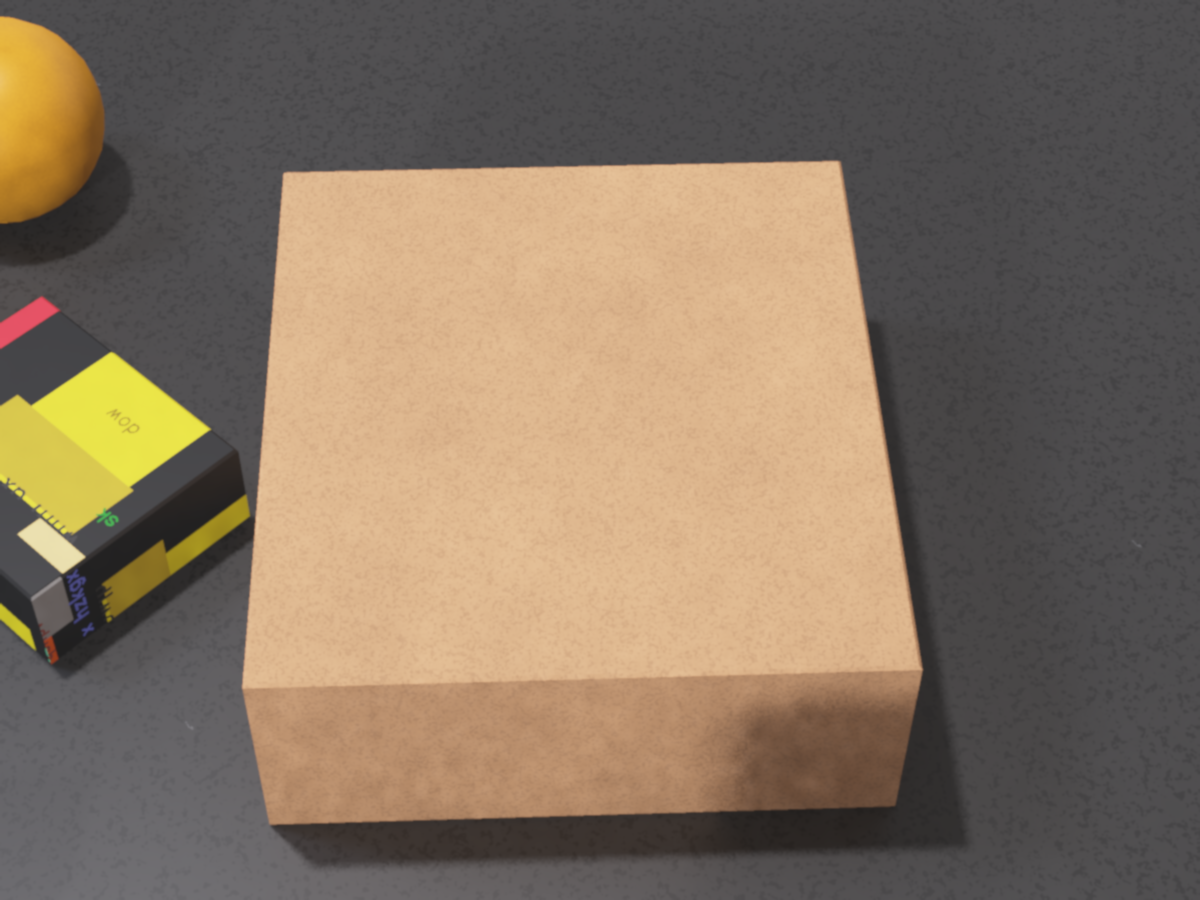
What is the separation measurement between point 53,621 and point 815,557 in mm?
195

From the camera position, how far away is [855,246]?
68.1 cm

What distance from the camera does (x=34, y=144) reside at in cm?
64.9

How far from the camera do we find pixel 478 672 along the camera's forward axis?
0.504m

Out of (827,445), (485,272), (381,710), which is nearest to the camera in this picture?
(381,710)

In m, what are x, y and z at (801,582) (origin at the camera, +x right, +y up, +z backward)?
(0.047, -0.031, -0.522)

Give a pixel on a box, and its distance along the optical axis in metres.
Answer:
(96, 482), 0.581 metres

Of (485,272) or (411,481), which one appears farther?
(485,272)

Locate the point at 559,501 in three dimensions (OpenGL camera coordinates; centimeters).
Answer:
(-1.0, -1.2, -53.7)

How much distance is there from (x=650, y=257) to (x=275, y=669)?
0.159 meters

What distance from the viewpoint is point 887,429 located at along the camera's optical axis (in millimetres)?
633

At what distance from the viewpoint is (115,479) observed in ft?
1.907

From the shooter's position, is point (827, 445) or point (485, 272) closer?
point (827, 445)

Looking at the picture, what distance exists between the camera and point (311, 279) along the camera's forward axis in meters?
0.586

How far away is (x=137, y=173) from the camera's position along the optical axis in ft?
2.298

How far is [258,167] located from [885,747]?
0.293 m

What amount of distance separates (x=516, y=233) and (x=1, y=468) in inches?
5.87

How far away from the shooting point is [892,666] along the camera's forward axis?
506mm
